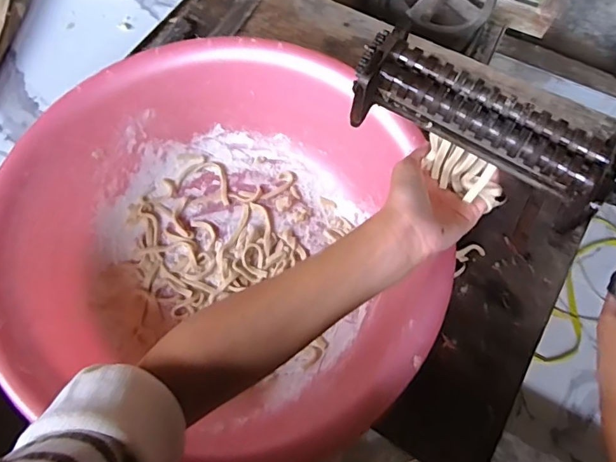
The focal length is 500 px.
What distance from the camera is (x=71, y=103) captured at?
1.622 ft

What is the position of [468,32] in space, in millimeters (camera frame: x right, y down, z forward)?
(308, -383, 942)

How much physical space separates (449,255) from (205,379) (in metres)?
0.227

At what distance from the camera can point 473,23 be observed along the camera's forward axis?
91.1 cm

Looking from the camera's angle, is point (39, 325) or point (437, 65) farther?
point (39, 325)

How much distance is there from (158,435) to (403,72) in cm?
27.9

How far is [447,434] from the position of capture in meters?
0.490

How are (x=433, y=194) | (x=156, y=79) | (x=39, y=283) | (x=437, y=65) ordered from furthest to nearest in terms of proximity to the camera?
(x=156, y=79) → (x=39, y=283) → (x=433, y=194) → (x=437, y=65)

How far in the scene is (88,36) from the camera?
2.201 feet

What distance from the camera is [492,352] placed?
0.509 m

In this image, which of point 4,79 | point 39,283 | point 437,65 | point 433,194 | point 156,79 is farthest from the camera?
point 4,79

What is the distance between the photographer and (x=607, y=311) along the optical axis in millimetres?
414

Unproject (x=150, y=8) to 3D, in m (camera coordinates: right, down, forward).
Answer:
(-0.225, -0.319, 0.695)

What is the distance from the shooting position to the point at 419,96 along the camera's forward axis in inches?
13.26

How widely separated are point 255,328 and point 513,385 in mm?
290

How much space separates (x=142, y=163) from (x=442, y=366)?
1.293 feet

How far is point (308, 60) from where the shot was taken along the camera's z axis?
1.719 ft

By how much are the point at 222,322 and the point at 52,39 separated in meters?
0.539

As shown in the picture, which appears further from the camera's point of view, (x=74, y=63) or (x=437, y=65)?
(x=74, y=63)

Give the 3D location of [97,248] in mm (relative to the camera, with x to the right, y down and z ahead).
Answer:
(-230, 18, 545)

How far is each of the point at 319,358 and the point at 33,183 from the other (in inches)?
12.83

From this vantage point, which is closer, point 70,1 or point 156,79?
point 156,79

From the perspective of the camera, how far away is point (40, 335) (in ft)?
1.405
